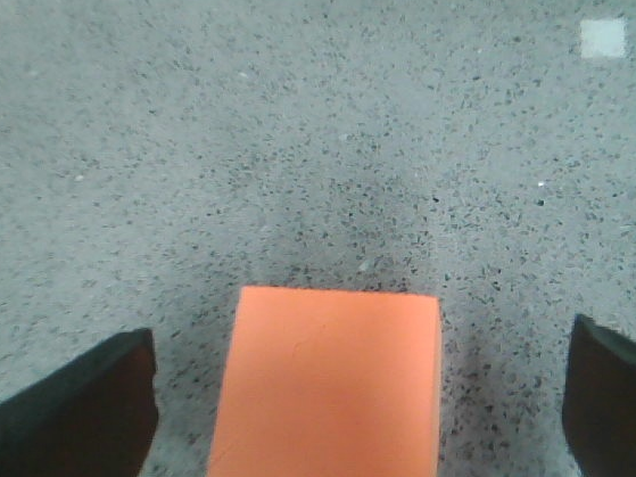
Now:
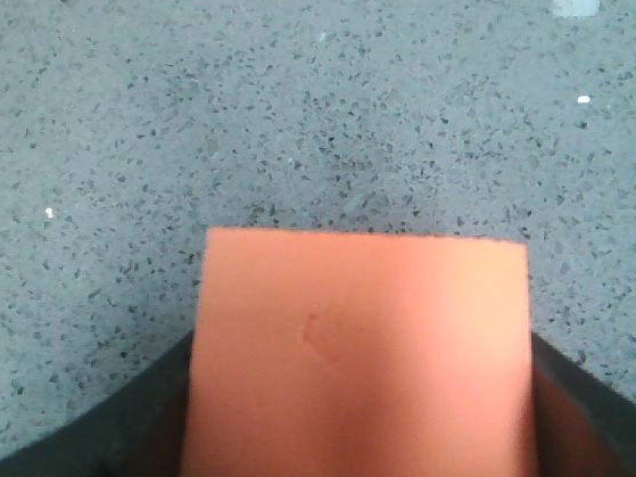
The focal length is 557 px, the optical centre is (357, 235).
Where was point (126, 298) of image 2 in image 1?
[198, 337]
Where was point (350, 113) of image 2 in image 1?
[365, 194]
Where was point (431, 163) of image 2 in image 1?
[426, 232]
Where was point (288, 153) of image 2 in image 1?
[318, 226]
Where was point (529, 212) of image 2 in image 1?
[499, 270]
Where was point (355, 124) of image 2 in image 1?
[368, 203]
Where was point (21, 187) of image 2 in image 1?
[120, 254]
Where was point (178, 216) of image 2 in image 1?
[236, 275]
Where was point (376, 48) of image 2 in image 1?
[384, 145]
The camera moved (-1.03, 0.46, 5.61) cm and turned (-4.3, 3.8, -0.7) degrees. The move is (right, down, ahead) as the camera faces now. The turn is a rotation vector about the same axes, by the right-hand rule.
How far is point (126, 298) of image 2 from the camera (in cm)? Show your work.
Same point in image 1: (198, 337)
Lens distortion: small
Without the rotation = (198, 337) rotated by (4.3, -3.8, 0.7) degrees = (158, 294)
Shift in x = 158 − 126 = 32 px
Pixels from centre = 158 − 357 = -199 px
Depth = (focal length × move right − pixels from centre × move ahead) ÷ shift = (557 × (-1.03) − (-199) × 5.61) ÷ 32 = (-573.71 − (-1116.39)) ÷ 32 = 542.68 ÷ 32 = 17.0 cm
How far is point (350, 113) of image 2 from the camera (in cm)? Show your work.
Same point in image 1: (365, 194)
Lens distortion: small
Without the rotation = (365, 194) rotated by (4.3, -3.8, 0.7) degrees = (329, 151)
Shift in y = 151 − 113 = 38 px
Pixels from centre = 151 − 235 = -84 px
Depth = (focal length × move down − pixels from centre × move ahead) ÷ shift = (557 × 0.46 − (-84) × 5.61) ÷ 38 = (256.22 − (-471.24)) ÷ 38 = 727.46 ÷ 38 = 19.1 cm
